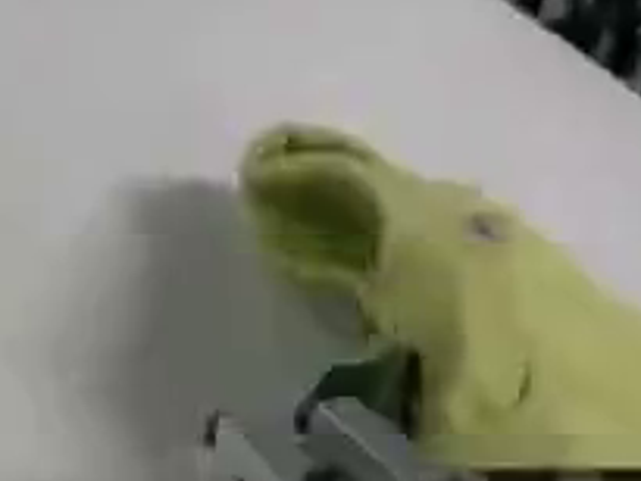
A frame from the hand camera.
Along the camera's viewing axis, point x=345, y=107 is 395 mm out.
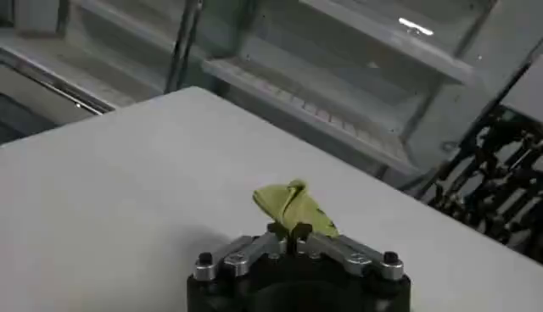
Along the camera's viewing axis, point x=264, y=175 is 440 mm out.
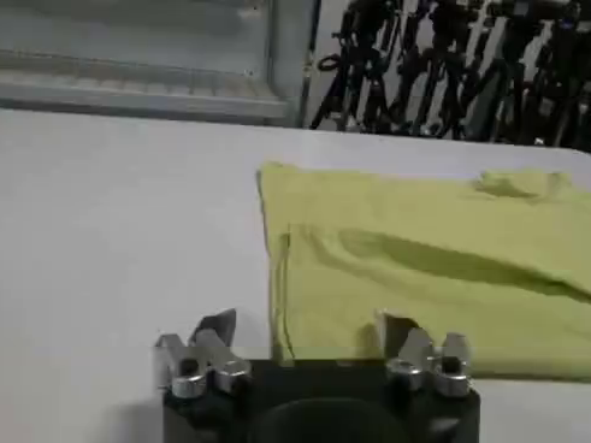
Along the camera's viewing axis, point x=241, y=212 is 355 mm out.
